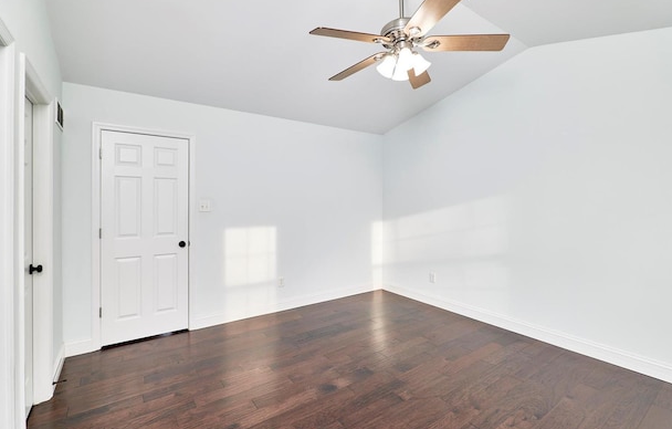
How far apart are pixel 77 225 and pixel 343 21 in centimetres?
284

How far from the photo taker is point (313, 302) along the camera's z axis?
4.22m

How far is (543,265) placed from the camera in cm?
310

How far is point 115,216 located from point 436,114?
3717 millimetres

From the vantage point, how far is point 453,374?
8.29ft

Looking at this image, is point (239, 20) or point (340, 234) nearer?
point (239, 20)

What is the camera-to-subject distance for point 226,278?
3565 millimetres

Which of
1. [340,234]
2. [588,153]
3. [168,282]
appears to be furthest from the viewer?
[340,234]

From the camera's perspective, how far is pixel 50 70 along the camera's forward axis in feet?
7.38

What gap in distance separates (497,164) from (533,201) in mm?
545

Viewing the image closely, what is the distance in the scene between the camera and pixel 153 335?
3201mm

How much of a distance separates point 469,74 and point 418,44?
1875 millimetres

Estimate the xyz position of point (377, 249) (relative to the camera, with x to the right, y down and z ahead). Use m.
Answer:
(0.64, 0.53, 4.91)

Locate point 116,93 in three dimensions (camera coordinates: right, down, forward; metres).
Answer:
(-2.02, -1.12, 2.96)

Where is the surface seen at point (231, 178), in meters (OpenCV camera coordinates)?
(-1.16, -0.40, 3.57)

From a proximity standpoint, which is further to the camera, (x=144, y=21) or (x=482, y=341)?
(x=482, y=341)

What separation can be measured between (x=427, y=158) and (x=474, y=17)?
184 cm

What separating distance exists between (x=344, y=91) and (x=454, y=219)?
2.00 m

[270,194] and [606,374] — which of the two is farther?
[270,194]

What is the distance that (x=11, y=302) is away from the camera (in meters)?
1.42

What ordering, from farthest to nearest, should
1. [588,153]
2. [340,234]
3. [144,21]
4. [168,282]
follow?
[340,234]
[168,282]
[588,153]
[144,21]

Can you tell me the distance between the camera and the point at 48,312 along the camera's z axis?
2179 millimetres

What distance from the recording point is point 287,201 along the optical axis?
3989mm
